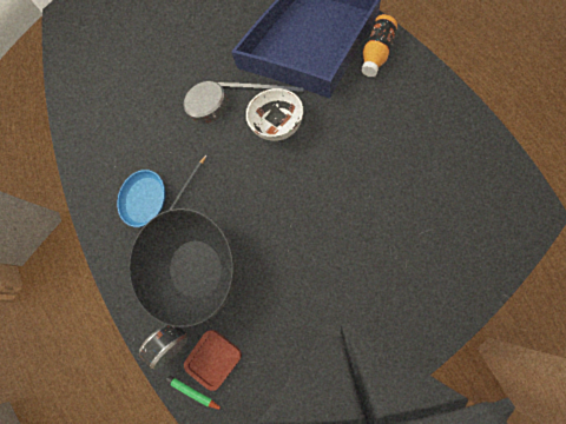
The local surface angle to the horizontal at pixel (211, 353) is 0°.
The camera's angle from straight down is 15°.
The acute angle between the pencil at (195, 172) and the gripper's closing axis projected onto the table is 59°.
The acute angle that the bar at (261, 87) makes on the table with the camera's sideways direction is 11°.
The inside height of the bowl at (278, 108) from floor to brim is 1.8 inches.
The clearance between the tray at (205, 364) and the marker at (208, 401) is 0.7 inches.
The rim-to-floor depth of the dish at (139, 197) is 0.6 inches.
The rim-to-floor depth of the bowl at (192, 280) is 2.7 inches.
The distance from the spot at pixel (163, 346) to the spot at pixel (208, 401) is 5.2 inches.
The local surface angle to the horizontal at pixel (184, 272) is 0°.
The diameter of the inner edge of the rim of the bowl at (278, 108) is 3.6 inches.
